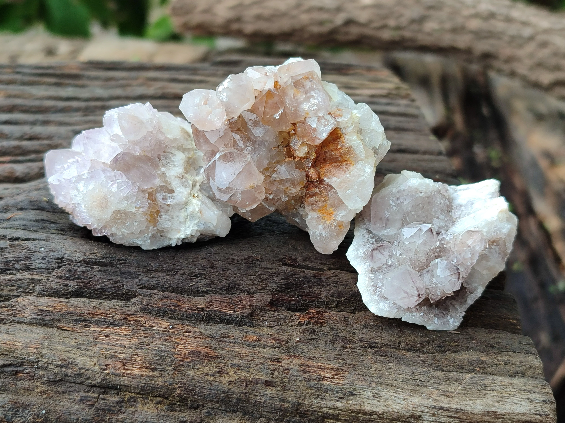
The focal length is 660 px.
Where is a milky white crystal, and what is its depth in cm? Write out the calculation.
Location: (288, 148)
Edges: (190, 92), (369, 197)
Size in the image = √((369 - 190)² + (197 - 92)²) = 208 px
True size ≈ 5.8 cm
Distance = focal length × true size / size in the image = 660 × 5.8 / 208 = 18.4 cm
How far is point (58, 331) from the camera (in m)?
0.175
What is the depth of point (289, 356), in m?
0.179
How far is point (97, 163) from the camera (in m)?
0.190
